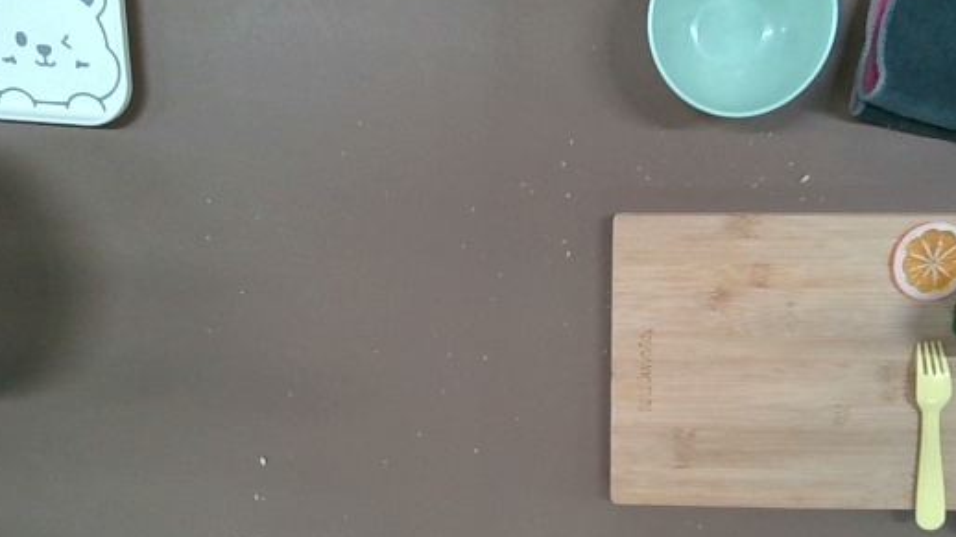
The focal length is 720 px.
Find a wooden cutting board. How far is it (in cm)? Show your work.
Location: (766, 331)
Edge pixels: (840, 214), (840, 508)
Span in pixels = 508 − 214 = 294 px
Physical span ≈ 23.7 cm
Depth = focal length × physical span ÷ span in pixels = 720 × 23.7 ÷ 294 = 58.0 cm
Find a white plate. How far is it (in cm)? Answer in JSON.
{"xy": [41, 4], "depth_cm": 53.2}
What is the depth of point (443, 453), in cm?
60.3
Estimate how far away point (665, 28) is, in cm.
47.8
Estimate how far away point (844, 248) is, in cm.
52.2
